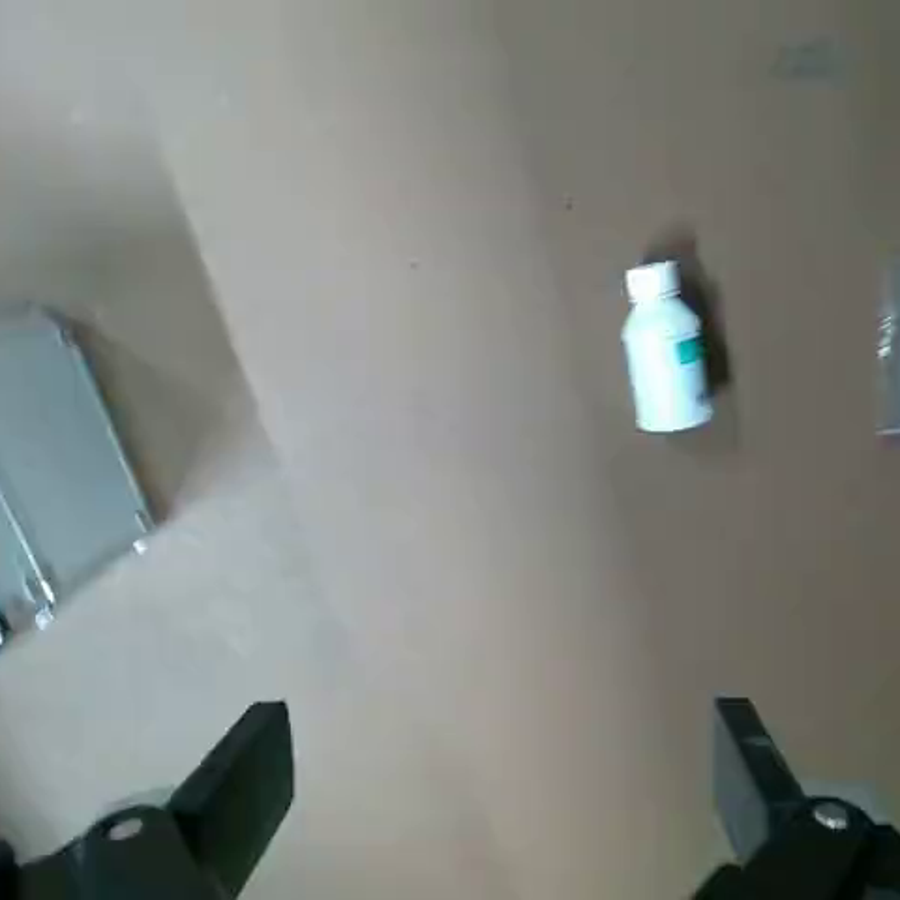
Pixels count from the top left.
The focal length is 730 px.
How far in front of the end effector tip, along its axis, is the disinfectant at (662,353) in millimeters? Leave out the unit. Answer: 295
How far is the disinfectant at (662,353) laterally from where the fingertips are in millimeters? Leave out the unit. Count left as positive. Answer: -77
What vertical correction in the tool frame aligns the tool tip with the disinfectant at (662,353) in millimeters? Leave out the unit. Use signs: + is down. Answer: -81
